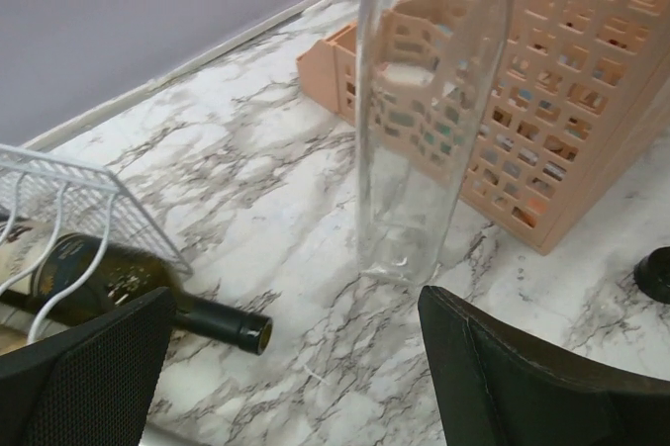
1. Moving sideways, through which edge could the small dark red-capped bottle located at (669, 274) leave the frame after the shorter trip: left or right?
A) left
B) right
B
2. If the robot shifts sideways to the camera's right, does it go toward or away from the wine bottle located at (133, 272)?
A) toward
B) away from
B
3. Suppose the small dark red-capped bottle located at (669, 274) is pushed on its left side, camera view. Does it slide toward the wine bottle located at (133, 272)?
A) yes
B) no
B
